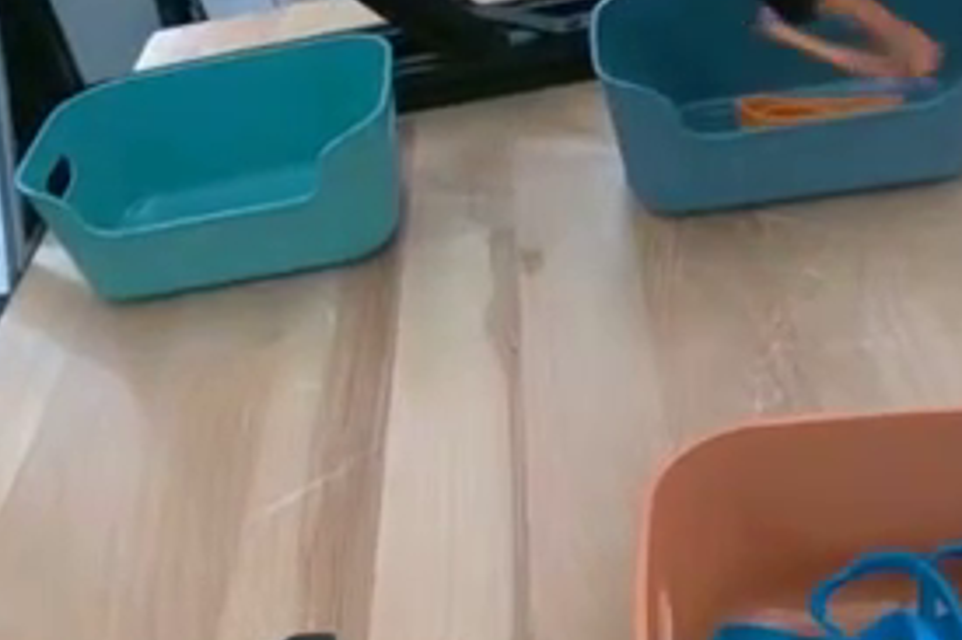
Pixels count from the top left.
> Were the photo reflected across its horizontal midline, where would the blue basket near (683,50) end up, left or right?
right
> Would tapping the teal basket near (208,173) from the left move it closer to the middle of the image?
yes
